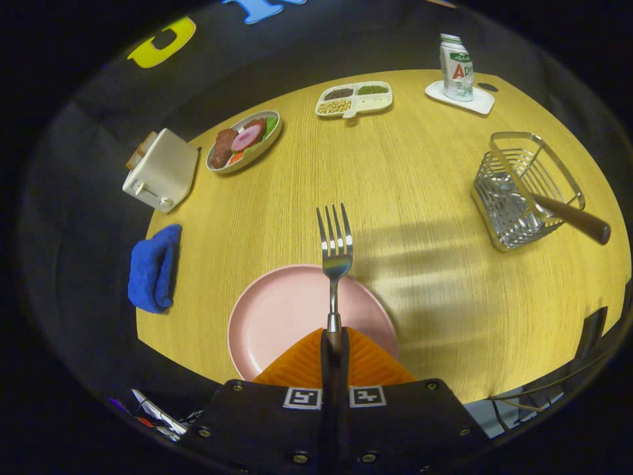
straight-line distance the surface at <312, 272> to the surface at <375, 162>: 7.5 inches.
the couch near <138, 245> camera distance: Not visible.
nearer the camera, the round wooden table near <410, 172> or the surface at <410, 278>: The surface at <410, 278>.
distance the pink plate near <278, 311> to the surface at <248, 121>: 19.4 inches.
